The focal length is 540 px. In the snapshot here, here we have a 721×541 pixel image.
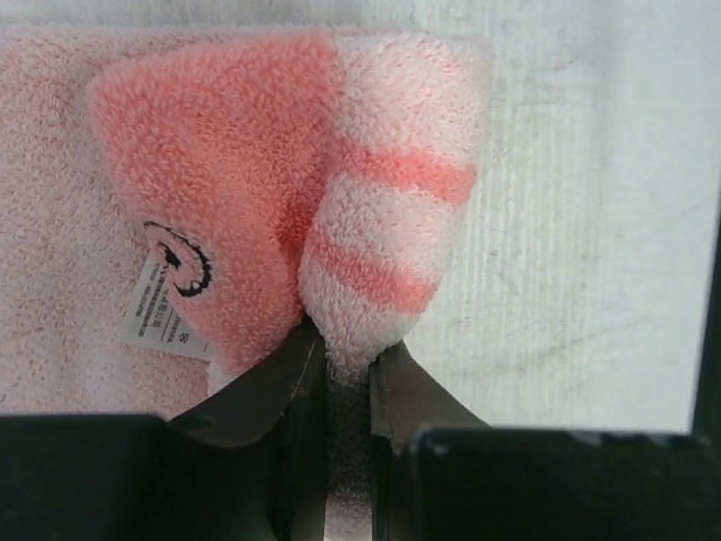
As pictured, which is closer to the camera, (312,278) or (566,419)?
(312,278)

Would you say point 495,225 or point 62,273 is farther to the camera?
point 495,225

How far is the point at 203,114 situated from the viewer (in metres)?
0.10

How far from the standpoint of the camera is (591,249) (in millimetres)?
204

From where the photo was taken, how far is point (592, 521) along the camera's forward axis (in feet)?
0.10

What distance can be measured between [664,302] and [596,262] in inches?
1.90

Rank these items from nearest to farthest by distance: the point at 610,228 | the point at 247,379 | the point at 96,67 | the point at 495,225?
the point at 247,379 → the point at 96,67 → the point at 495,225 → the point at 610,228

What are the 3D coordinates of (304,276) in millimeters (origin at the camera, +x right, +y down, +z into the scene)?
(-12, 1, 111)

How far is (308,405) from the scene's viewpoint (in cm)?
9.1

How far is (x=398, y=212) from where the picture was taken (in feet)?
0.35

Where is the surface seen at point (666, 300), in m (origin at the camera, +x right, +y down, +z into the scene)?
(0.132, 0.013, 0.230)

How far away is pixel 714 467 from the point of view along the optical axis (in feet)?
0.11

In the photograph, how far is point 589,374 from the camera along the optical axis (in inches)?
8.59

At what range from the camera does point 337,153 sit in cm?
10.5

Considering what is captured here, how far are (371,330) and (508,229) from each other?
3.66 inches

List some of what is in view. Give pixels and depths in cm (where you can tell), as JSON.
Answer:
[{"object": "small white tag", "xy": [159, 304]}, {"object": "pink towel", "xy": [208, 146], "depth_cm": 10.6}]

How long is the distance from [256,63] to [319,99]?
1.4 centimetres

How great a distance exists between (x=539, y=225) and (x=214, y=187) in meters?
0.12
